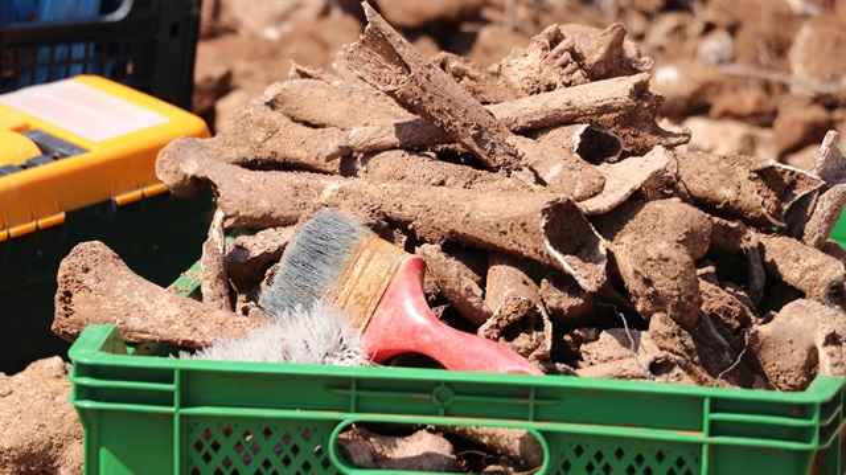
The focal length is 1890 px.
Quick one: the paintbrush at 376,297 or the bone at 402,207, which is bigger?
bone
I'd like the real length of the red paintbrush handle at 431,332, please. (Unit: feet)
0.4
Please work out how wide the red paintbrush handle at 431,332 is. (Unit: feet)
0.2
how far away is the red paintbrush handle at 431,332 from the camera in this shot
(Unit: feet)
4.2
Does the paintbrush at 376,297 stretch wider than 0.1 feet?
yes
